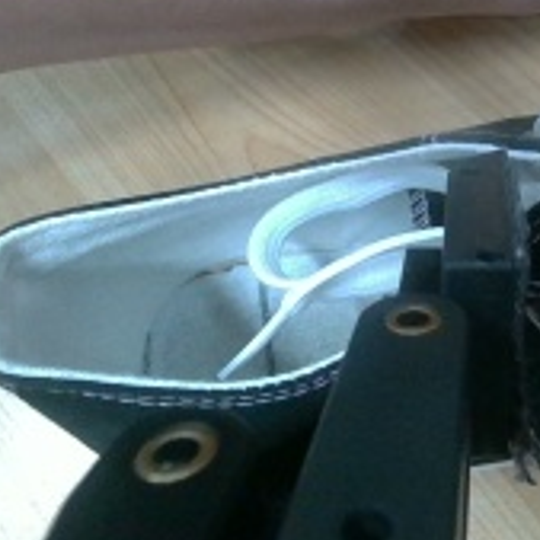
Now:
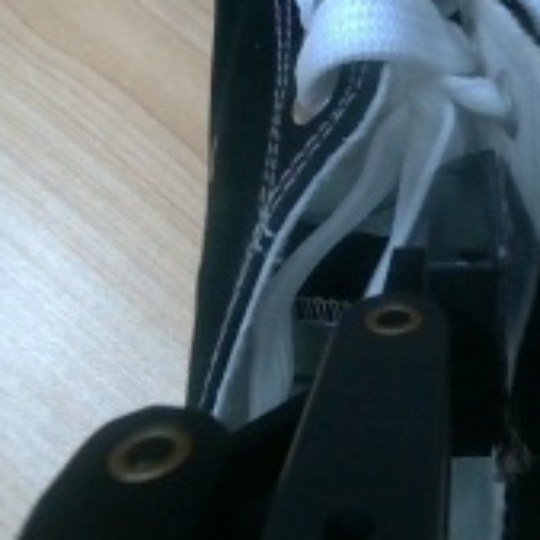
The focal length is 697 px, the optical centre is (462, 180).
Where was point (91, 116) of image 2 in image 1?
hidden
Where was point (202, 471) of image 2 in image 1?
on the gripper
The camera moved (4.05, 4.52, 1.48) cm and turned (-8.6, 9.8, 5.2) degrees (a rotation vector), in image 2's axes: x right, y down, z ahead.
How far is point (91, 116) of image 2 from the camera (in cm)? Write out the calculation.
In image 1: hidden, so can't triangulate
Estimated depth ≈ 16.5 cm
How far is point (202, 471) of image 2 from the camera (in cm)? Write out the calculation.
In image 1: it moves with the camera, so can't triangulate
Estimated depth ≈ 5.6 cm
